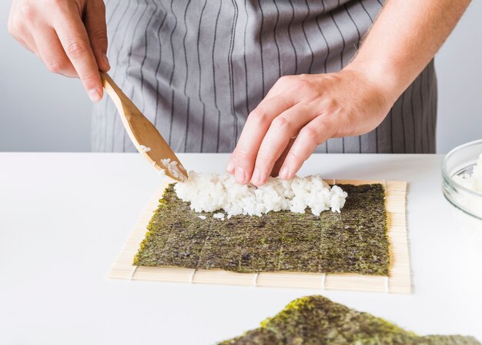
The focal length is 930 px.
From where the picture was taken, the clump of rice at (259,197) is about 80 centimetres away.
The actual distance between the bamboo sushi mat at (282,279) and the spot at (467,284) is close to 14 centimetres.
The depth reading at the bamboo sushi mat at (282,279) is 70 centimetres.
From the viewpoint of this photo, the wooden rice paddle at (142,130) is 81 centimetres away.
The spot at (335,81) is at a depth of 83 centimetres.
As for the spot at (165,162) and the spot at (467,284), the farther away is the spot at (165,162).
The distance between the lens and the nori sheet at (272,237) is 75 centimetres.
